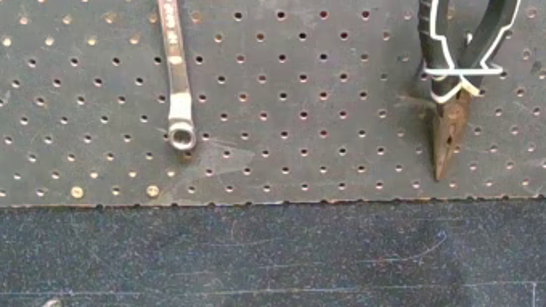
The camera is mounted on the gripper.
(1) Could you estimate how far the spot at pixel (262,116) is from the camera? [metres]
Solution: I'd say 0.343 m.
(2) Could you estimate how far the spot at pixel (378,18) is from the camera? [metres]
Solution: I'd say 0.314 m.
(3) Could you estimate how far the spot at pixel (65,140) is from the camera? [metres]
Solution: I'd say 0.355 m.
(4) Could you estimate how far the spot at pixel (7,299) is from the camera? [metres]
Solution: I'd say 0.309 m.
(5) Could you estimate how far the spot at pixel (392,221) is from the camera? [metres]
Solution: I'd say 0.348 m.
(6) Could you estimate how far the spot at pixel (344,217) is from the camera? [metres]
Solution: I'd say 0.355 m.
